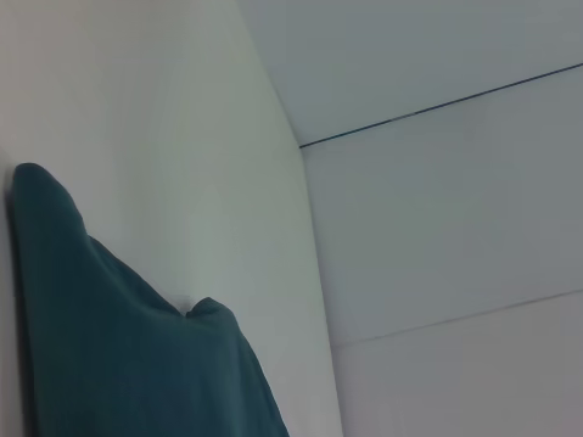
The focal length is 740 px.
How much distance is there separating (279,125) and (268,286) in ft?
1.337

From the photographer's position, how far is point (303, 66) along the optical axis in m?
1.116

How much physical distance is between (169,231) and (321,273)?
64.7 centimetres

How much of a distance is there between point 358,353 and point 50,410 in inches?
30.82

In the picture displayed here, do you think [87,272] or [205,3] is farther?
[205,3]

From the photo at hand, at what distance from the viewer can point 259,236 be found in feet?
2.569

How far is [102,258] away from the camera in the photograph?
1.243ft

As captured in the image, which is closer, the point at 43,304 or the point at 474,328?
the point at 43,304

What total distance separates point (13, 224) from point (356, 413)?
0.755 m

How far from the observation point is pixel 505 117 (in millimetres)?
1156

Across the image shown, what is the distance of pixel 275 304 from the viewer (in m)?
0.771

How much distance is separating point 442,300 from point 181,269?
60.6cm

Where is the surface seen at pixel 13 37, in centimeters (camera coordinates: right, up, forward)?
(-13.3, 8.7, 35.0)

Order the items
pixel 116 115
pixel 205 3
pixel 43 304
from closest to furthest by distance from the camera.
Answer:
pixel 43 304
pixel 116 115
pixel 205 3

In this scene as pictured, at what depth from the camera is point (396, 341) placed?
1025mm

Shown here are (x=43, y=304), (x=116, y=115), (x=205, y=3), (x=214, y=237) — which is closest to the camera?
(x=43, y=304)

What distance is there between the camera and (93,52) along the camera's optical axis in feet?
1.461

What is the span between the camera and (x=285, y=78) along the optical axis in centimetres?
112.9

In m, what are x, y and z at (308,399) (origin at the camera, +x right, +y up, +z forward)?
(0.018, -0.197, 0.811)

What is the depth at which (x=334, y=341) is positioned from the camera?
106.0 centimetres

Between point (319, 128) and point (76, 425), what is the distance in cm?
98.2

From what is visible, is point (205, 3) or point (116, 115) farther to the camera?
point (205, 3)

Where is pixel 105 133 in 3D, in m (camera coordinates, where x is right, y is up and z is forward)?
(-0.110, 0.050, 0.432)
